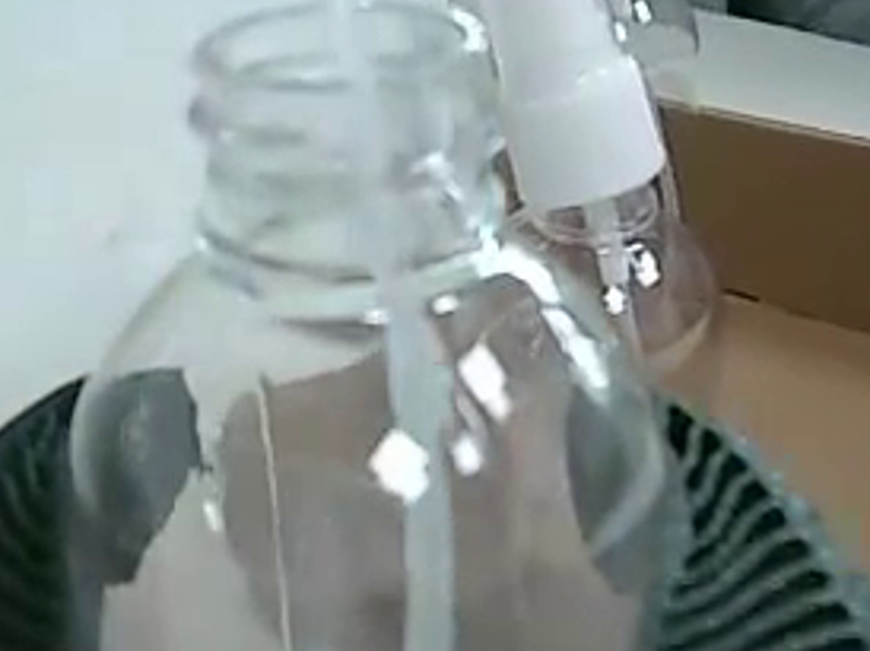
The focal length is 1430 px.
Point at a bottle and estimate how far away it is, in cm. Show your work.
Location: (585, 144)
Endpoints: (516, 172), (656, 122)
Apparent span = √((656 − 516)² + (172 − 122)²) = 149 px
Actual span ≈ 2.5 cm
Depth = focal length × actual span ÷ apparent span = 1430 × 2.5 ÷ 149 = 24.0 cm
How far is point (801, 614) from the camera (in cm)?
9.4
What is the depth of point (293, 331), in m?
0.103
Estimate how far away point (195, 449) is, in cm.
10.5
